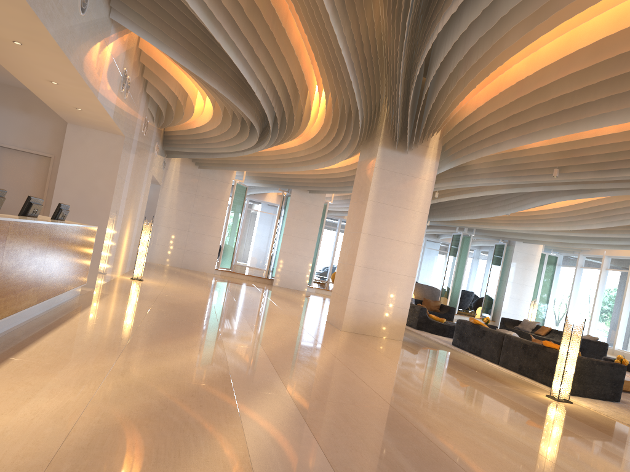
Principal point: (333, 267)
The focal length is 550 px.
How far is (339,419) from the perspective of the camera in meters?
4.35

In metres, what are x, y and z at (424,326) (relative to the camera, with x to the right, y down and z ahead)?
(2.22, 1.45, 13.31)

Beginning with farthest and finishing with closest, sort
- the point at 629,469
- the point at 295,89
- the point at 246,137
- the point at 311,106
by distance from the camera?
the point at 246,137
the point at 311,106
the point at 295,89
the point at 629,469

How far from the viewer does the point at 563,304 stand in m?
22.4

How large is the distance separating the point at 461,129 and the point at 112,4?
18.4ft

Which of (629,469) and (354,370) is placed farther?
(354,370)

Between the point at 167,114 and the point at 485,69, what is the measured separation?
9318 millimetres

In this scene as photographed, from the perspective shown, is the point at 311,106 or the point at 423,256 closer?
the point at 311,106

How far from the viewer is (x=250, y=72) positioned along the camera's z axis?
7.77 m

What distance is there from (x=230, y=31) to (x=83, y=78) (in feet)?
5.71

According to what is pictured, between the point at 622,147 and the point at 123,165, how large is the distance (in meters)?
8.19

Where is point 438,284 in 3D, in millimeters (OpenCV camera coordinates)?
(5662, 905, 29399)

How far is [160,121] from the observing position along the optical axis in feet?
44.5

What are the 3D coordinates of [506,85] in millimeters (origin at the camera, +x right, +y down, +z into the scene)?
(2279, -2409, 7199)

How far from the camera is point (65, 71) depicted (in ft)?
18.4

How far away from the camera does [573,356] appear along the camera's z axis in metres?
7.40

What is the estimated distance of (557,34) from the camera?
226 inches

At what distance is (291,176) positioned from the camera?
18.4 m

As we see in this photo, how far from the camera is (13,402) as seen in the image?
3.31m

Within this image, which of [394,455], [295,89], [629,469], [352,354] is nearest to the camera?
[394,455]

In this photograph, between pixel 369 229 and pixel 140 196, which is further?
pixel 140 196

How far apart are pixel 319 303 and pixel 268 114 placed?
23.0ft

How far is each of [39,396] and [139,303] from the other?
5076mm
